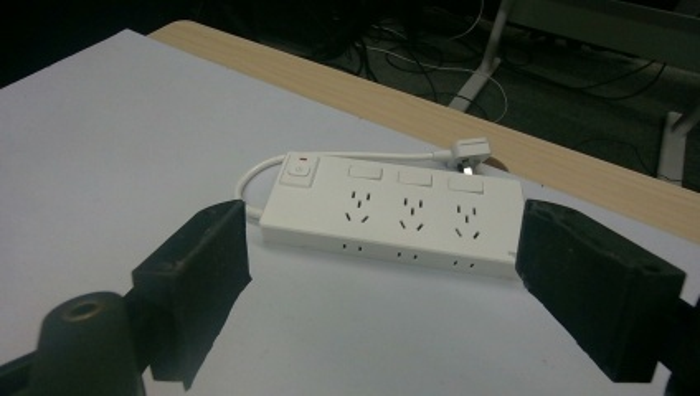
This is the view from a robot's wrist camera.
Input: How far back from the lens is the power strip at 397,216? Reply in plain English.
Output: It's 11.4 inches away.
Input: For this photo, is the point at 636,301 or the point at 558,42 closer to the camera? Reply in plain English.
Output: The point at 636,301, I think.
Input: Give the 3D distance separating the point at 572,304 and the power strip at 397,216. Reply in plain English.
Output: I get 8.3 inches.
